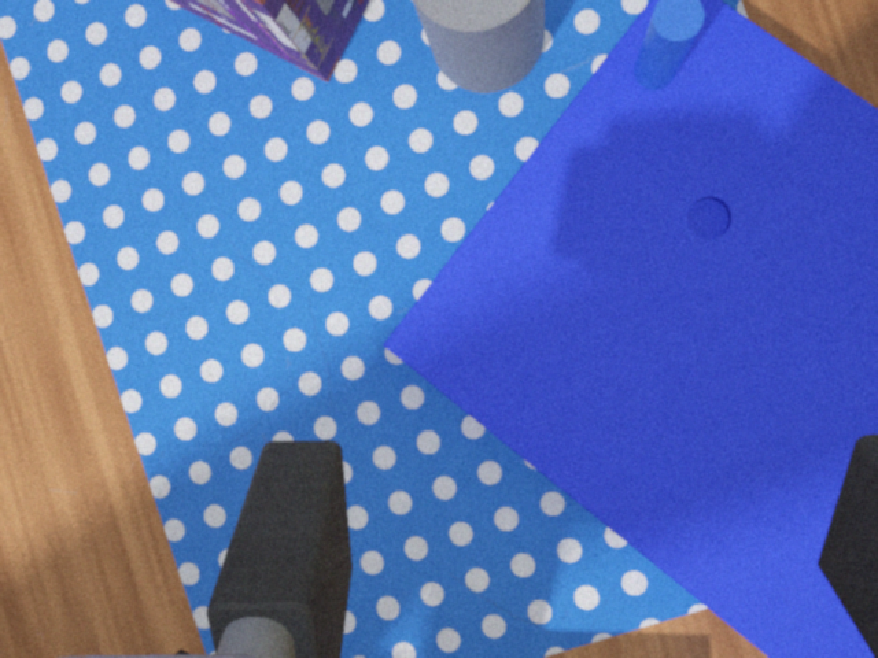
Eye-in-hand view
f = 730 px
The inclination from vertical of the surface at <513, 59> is 0 deg.
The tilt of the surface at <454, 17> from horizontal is 1 deg.
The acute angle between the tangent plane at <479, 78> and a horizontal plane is 90 deg.
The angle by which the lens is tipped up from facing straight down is 8 deg.
